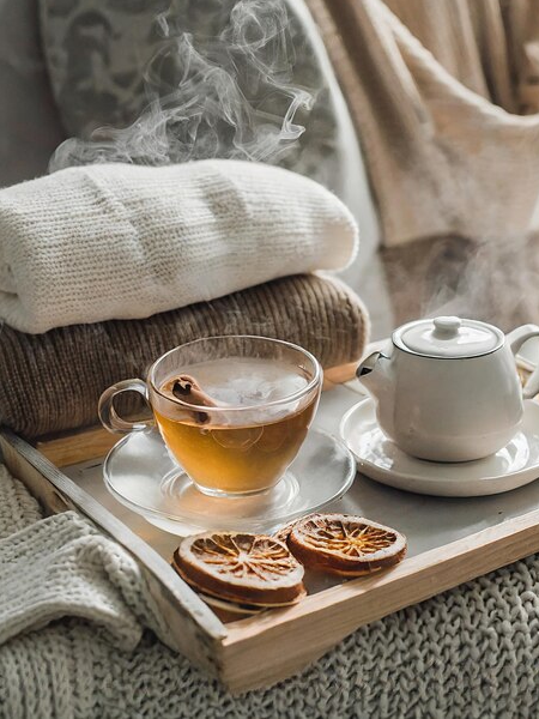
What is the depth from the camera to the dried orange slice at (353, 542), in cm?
65.0
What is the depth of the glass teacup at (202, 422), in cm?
71.9
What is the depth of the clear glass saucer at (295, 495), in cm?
73.5
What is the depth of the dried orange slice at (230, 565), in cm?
61.9
